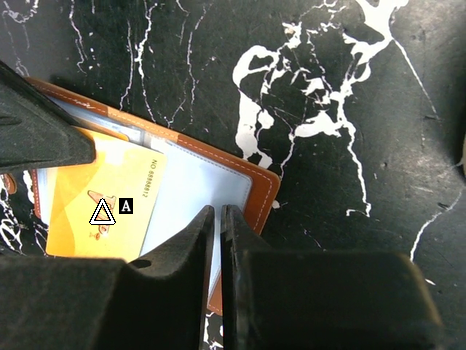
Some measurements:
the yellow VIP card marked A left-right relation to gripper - left
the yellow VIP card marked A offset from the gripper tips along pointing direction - 1.1 cm
